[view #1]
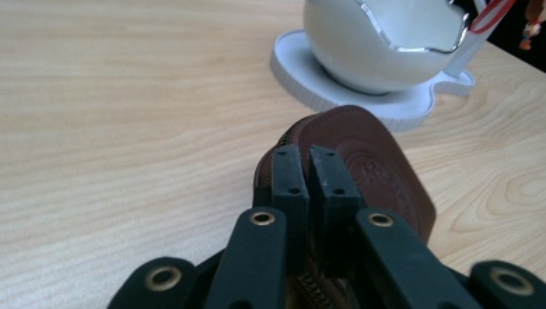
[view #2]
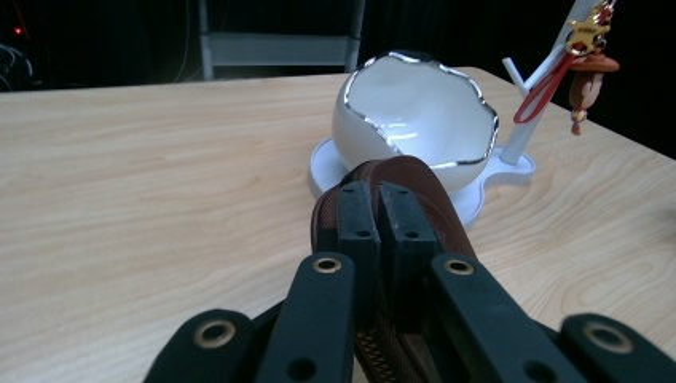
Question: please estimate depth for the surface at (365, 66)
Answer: 28.7 centimetres

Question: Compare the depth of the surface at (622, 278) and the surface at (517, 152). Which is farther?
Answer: the surface at (517, 152)

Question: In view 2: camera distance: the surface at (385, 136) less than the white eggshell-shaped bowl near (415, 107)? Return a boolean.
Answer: true

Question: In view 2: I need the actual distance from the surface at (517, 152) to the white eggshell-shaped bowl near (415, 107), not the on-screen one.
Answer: 12.8 centimetres

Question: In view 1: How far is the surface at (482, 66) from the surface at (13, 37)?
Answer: 56.6 centimetres

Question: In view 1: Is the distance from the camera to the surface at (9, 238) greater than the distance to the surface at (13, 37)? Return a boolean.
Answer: false

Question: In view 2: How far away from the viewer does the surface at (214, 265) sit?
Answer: 24.0 centimetres

